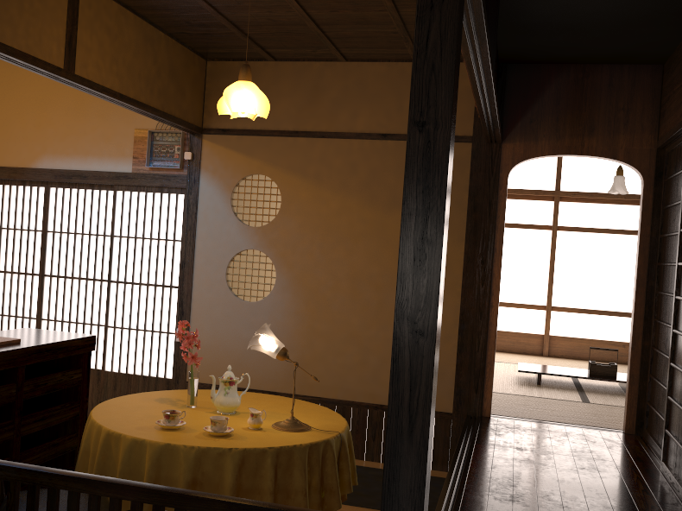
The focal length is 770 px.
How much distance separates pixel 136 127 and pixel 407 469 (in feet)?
16.6

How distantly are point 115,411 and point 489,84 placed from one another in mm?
2470

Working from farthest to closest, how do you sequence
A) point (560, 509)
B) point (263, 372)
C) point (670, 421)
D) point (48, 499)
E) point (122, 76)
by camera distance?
point (263, 372) → point (122, 76) → point (670, 421) → point (560, 509) → point (48, 499)

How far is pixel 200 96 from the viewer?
6.08 metres

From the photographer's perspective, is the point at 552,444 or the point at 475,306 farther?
the point at 475,306

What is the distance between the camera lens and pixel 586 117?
5.50 meters

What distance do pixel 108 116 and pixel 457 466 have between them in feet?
13.3

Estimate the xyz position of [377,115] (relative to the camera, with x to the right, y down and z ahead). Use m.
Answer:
(0.28, -1.07, 5.83)

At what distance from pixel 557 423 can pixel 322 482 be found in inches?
103

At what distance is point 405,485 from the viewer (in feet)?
6.07

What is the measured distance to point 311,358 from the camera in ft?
19.5

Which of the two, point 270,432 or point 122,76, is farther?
point 122,76

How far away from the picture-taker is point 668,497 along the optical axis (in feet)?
13.0

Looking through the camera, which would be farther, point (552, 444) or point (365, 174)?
point (365, 174)

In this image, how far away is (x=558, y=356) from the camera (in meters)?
9.59

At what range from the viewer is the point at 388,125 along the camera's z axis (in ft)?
19.1

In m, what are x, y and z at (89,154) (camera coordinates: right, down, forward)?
(-2.12, -0.85, 6.38)

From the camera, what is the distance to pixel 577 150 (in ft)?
18.1

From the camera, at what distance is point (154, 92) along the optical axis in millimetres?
5319

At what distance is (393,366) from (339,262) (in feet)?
13.2

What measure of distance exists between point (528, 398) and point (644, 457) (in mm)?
1815

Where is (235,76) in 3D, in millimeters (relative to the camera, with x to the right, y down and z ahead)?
(-845, -1430, 6094)

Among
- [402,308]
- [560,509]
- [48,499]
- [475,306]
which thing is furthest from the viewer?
[475,306]
